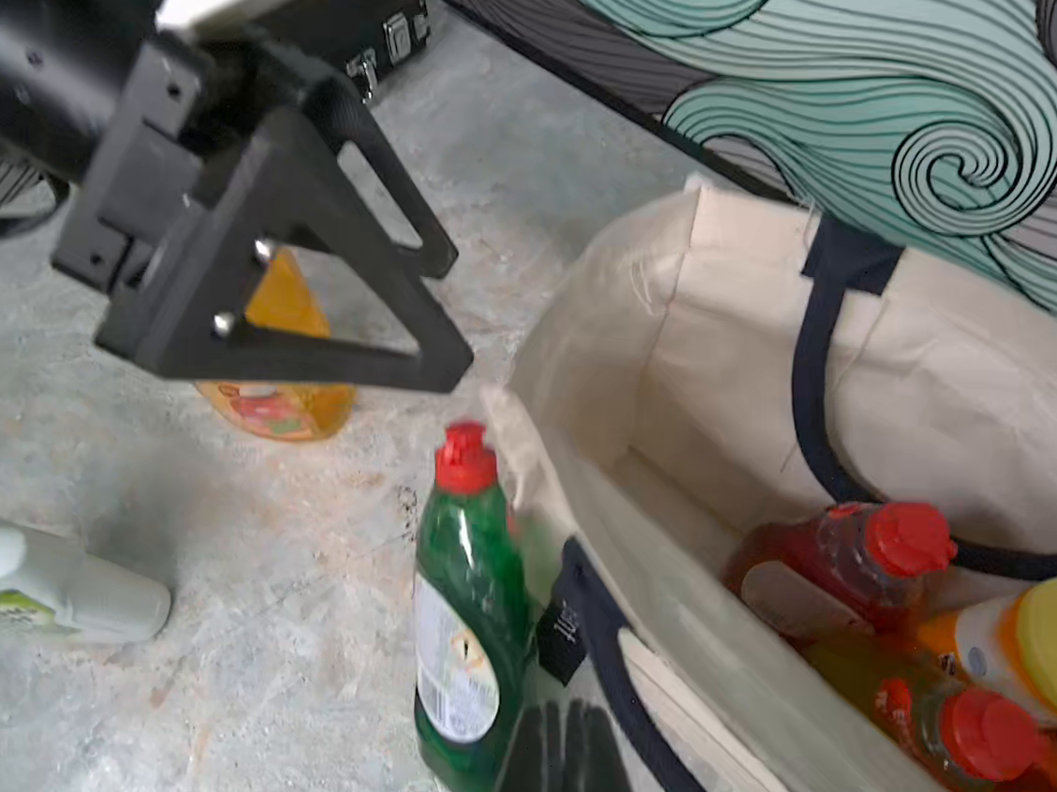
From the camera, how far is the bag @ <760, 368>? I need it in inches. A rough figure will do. 14 in
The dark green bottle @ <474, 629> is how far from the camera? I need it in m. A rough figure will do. 0.28 m
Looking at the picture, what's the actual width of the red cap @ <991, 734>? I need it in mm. 32 mm
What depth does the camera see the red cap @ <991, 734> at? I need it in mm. 244 mm
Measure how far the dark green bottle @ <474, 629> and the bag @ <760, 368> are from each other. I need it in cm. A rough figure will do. 20 cm
